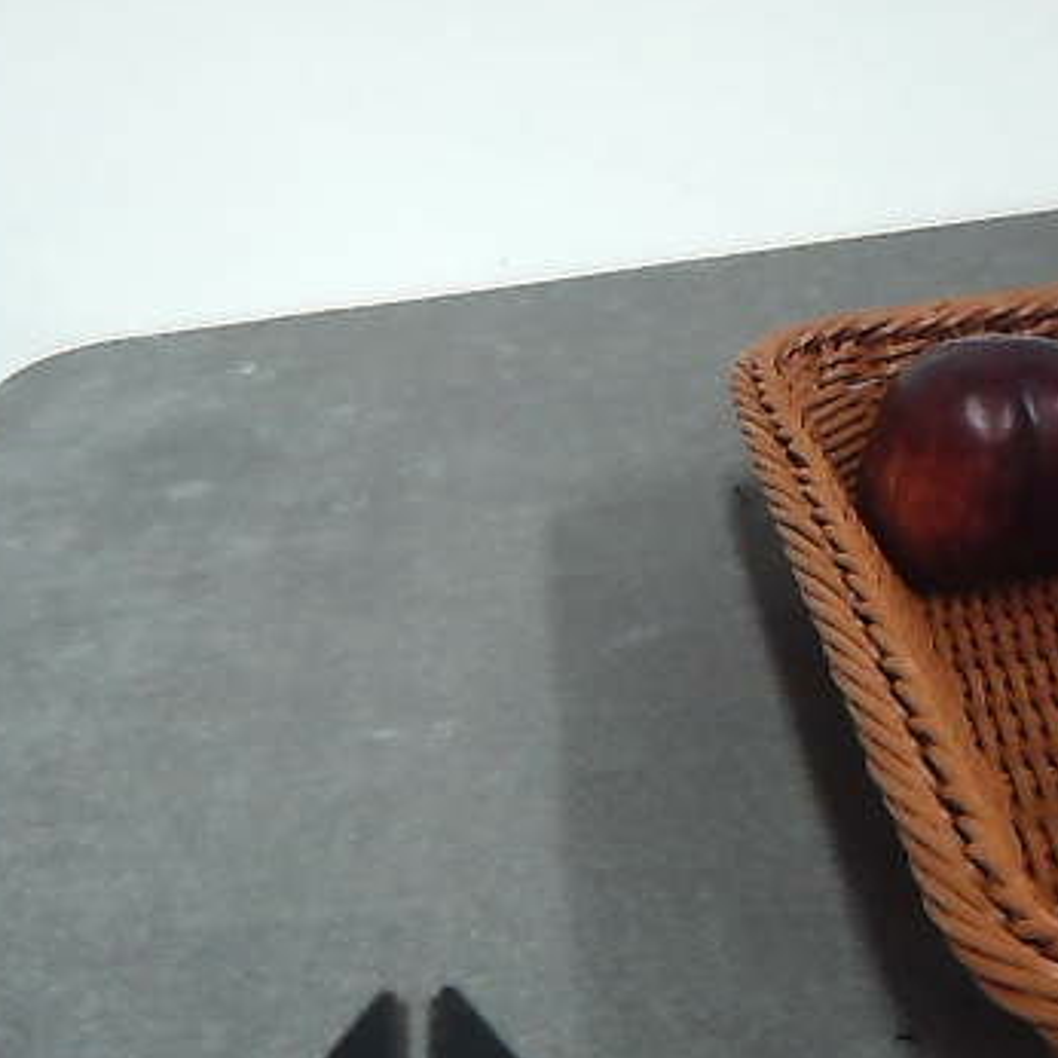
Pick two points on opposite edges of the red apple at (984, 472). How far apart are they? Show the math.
True size ≈ 6.2 cm
Edge pixels: (971, 337), (995, 577)
Size in the image = sqrt((995 - 971)^2 + (577 - 337)^2) = 241 px
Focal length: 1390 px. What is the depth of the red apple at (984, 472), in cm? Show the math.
Distance from the camera = focal length * true size / size in the image = 1390 * 6.2 / 241 = 35.8 cm
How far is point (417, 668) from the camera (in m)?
0.41
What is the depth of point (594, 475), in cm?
50.4
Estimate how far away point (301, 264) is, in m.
0.71
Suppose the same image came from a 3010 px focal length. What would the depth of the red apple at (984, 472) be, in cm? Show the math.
Distance from the camera = focal length * true size / size in the image = 3010 * 6.2 / 241 = 77.4 cm
